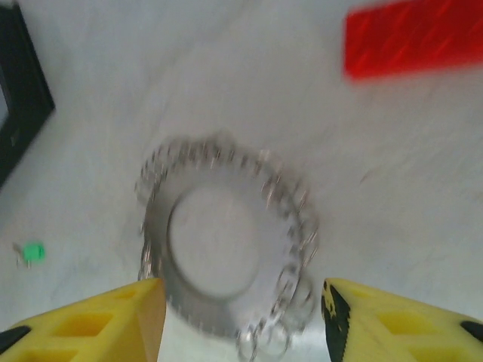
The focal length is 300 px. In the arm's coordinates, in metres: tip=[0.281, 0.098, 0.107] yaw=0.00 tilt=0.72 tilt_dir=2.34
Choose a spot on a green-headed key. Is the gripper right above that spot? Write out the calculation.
Green-headed key: at (31, 251)
Spot straight below the gripper: (327, 244)
Gap right in the image ≈ -0.369 m
Gap up in the image ≈ -0.039 m
Image right, in the arm's axes = (cos(yaw), sin(yaw)) = (cos(0.00), sin(0.00)) = (1.000, 0.000)
Image up, in the arm's axes = (-sin(yaw), cos(yaw)) = (0.000, 1.000)
Move = gap right · image right + gap up · image up = -0.369 · (1.000, 0.000) + (-0.039) · (0.000, 1.000) = (-0.369, -0.039) m
New position = tip + move = (0.281, 0.098) + (-0.369, -0.039) = (-0.088, 0.059) m
Length of the move = √((-0.369)² + (-0.039)²) = 0.371 m
Lined up (within 0.02 m)? 0.371 ≥ 0.02, so no
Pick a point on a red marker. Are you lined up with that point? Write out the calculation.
Red marker: at (413, 38)
Spot straight below the gripper: (327, 244)
Gap right in the image ≈ 0.048 m
Gap up in the image ≈ 0.099 m
Image right, in the arm's axes = (cos(yaw), sin(yaw)) = (cos(0.00), sin(0.00)) = (1.000, 0.000)
Image up, in the arm's axes = (-sin(yaw), cos(yaw)) = (0.000, 1.000)
Move = gap right · image right + gap up · image up = 0.048 · (1.000, 0.000) + 0.099 · (0.000, 1.000) = (0.048, 0.099) m
New position = tip + move = (0.281, 0.098) + (0.048, 0.099) = (0.329, 0.197) m
Length of the move = √(0.048² + 0.099²) = 0.110 m
Lined up (within 0.02 m)? 0.110 ≥ 0.02, so no
